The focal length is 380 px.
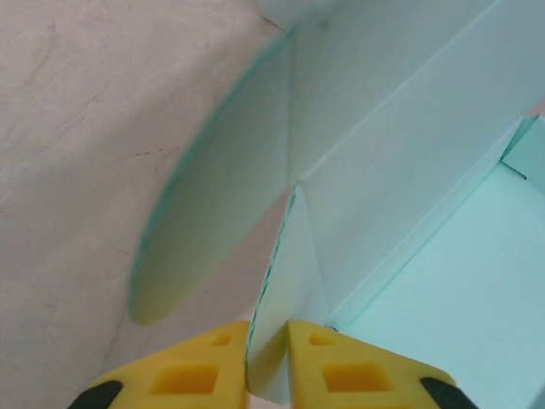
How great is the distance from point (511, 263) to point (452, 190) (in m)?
0.056

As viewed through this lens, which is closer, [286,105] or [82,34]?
[286,105]

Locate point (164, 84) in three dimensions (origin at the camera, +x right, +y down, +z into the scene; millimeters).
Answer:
(-73, -81, 249)

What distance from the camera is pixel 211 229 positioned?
21.1cm

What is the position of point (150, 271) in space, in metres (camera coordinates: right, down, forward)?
(-0.067, 0.036, 0.203)

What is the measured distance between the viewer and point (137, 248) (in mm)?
208

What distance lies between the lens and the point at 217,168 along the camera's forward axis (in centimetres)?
22.5

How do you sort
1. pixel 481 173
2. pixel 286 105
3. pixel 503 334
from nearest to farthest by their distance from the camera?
pixel 503 334 < pixel 481 173 < pixel 286 105

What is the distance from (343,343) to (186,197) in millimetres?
159

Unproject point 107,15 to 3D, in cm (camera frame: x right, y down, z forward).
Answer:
(-12.3, -14.1, 27.3)

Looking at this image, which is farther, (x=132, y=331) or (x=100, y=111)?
(x=100, y=111)

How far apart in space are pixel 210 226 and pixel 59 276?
0.285 feet

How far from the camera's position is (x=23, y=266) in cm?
20.6

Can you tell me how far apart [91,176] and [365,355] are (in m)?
0.204

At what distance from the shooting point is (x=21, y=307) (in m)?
0.198

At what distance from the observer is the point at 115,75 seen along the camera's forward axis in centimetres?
25.2

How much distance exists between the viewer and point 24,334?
0.193m

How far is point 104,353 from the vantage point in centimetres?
18.9

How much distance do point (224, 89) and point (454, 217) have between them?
0.531 ft

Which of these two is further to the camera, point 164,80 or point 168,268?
point 164,80

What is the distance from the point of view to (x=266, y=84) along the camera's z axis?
246mm

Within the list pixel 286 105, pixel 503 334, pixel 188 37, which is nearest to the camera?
pixel 503 334

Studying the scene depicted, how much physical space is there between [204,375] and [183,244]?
0.143 meters
